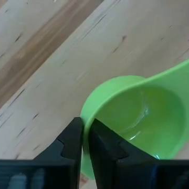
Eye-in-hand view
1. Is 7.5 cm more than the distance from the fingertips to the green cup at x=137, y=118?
Yes.
